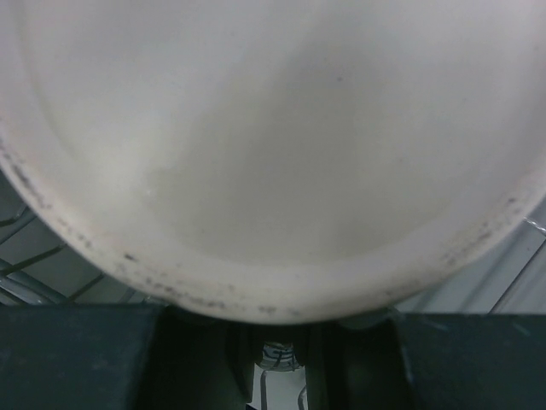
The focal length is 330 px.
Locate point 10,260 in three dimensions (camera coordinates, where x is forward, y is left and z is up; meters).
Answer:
(0.173, 0.140, -0.029)

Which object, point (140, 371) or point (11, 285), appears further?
point (11, 285)

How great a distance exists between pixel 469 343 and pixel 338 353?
13 mm

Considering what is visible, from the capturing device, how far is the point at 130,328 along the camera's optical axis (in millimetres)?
33

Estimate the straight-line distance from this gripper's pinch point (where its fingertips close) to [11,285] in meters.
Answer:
0.14

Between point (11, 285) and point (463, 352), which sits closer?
point (463, 352)

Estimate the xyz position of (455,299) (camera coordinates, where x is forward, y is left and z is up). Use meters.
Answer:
(0.218, -0.118, -0.062)

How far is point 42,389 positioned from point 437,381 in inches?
1.38

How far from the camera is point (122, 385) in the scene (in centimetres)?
2.9

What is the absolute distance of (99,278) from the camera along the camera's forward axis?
185 millimetres

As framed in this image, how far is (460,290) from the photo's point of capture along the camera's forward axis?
8.57 inches

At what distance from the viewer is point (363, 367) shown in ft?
0.10

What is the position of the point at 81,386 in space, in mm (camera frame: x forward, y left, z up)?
(30, 18, -16)

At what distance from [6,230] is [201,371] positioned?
19.8cm

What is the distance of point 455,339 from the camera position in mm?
31

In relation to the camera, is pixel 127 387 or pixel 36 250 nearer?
pixel 127 387

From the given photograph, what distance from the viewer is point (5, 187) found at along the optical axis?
0.18 meters

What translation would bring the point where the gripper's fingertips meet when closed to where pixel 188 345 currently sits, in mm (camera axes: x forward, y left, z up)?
(-118, 9, 6)

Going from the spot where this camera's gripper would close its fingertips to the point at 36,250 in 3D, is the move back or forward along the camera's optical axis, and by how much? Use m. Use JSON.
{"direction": "forward", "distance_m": 0.029}

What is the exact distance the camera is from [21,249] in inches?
6.89

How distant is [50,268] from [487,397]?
0.682 ft

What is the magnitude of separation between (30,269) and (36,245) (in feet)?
0.04

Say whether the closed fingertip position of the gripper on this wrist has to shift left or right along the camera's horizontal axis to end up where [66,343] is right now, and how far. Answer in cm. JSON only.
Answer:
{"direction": "left", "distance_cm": 2.1}

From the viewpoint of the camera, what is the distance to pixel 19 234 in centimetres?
17.6
